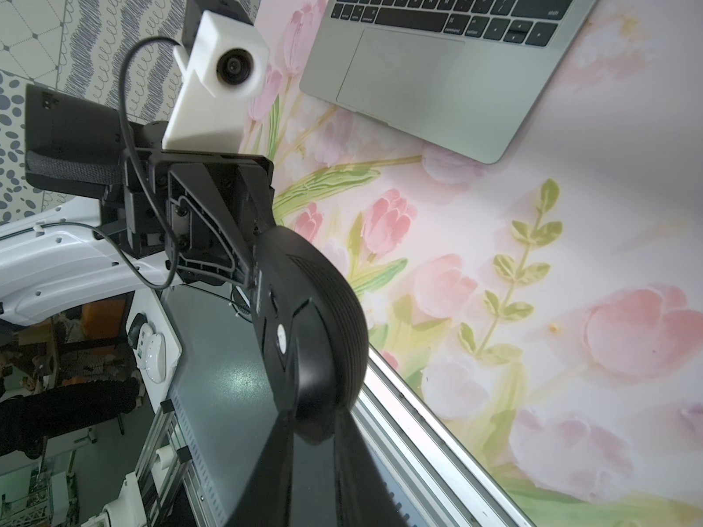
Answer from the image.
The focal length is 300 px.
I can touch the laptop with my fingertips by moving 13.5 cm right, 11.4 cm up and 29.0 cm forward.
